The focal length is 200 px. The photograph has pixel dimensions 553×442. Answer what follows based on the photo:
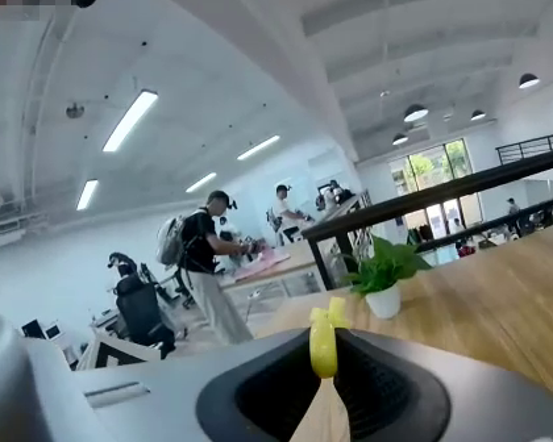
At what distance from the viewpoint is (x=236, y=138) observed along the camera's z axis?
525.4 centimetres

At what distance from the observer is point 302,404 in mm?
78

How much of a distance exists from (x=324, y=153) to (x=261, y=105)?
6.997ft

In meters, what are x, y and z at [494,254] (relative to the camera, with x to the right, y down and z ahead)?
(0.726, 0.113, 0.412)

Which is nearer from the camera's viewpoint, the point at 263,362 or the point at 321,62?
the point at 263,362

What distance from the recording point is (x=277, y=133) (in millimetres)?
5360

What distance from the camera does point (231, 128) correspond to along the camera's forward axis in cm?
472.2

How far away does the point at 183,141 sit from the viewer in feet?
14.932

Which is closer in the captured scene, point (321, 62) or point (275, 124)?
point (321, 62)

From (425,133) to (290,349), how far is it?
7.095 metres

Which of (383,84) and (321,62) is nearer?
(321,62)

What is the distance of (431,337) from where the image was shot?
313mm

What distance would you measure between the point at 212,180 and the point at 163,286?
3.626 m

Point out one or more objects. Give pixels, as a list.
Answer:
- yellow brush (323, 342)

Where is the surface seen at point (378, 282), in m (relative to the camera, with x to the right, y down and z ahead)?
(0.260, 0.162, 0.455)

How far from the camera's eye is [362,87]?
385.3 centimetres

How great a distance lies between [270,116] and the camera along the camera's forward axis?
4662 millimetres

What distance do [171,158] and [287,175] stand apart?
3.148 m
